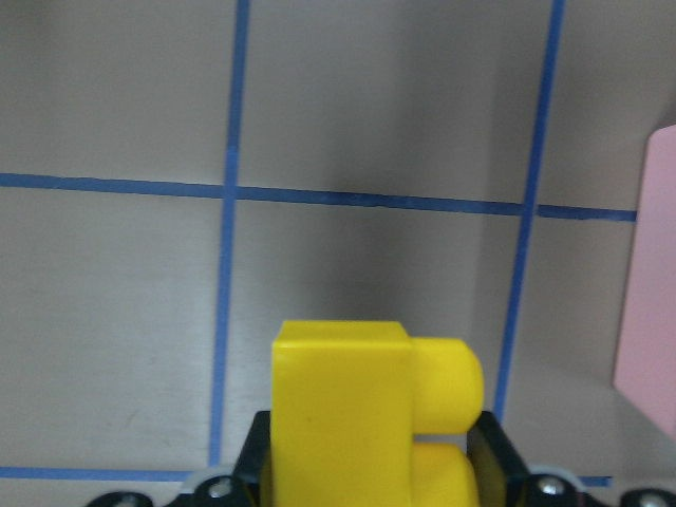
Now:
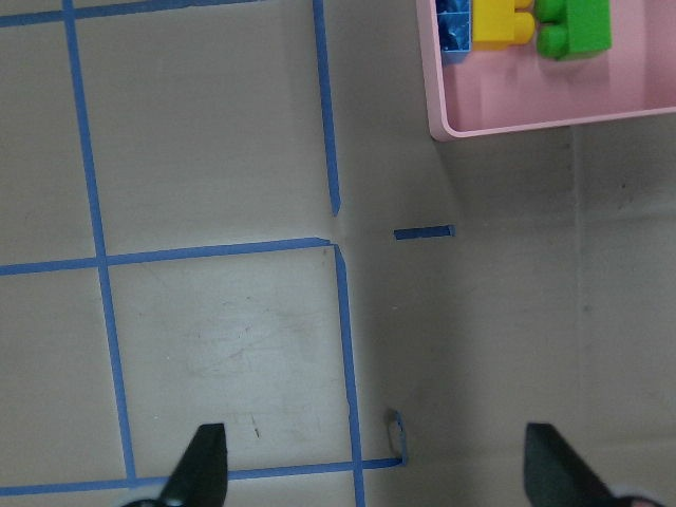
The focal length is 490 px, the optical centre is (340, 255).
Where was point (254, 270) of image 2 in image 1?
hidden
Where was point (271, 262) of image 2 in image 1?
hidden
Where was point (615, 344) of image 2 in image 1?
out of view
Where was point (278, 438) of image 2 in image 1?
out of view
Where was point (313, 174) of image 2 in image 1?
hidden
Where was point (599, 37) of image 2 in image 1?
out of view
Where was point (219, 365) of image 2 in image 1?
out of view
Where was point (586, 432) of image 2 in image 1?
out of view
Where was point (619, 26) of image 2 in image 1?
out of view
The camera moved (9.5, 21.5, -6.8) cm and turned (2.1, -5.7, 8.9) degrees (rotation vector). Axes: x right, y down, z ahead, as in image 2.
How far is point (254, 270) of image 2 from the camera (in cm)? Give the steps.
Same point in image 1: hidden, so can't triangulate
Depth by eye: about 49.7 cm
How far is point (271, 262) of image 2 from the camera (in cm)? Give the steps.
Same point in image 1: hidden, so can't triangulate
Depth by eye: about 49.6 cm
